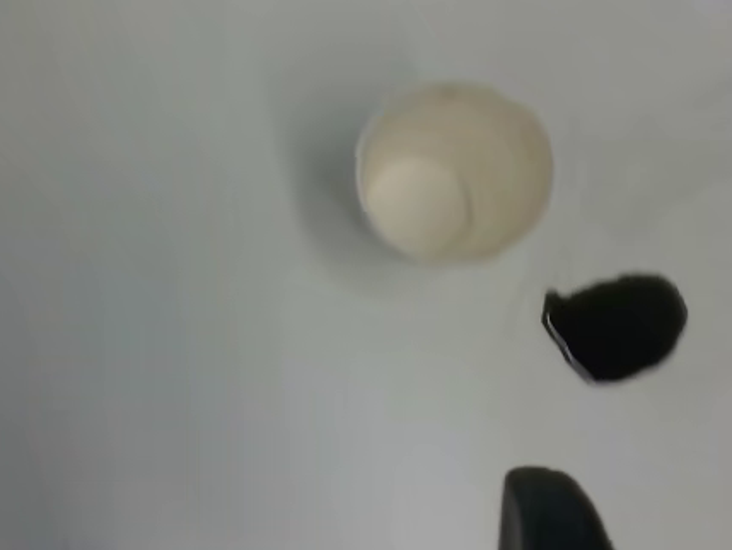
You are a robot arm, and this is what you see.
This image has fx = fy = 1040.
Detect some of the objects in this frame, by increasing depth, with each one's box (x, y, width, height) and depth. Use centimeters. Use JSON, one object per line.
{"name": "white cup", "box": [357, 82, 196, 183], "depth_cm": 57.5}
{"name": "black plastic object", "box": [543, 275, 145, 108], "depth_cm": 57.7}

